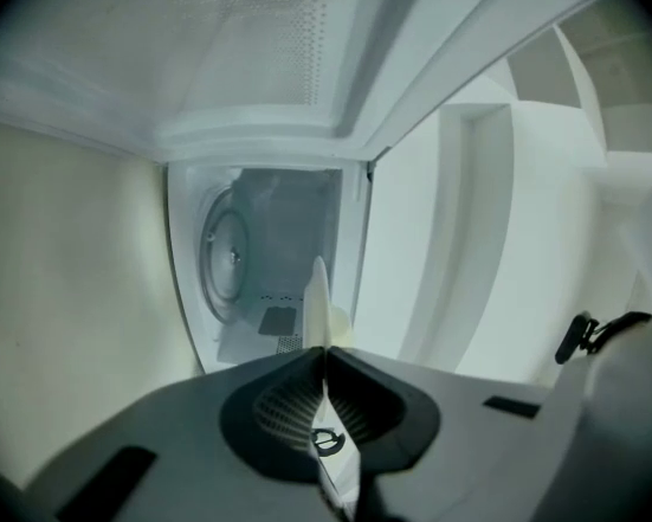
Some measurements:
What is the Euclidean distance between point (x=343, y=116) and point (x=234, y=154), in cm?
12 cm.
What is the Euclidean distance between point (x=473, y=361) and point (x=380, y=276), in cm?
48 cm.
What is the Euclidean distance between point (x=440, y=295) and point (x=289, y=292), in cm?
53 cm.
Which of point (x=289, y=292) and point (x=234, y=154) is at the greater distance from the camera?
Point (x=289, y=292).
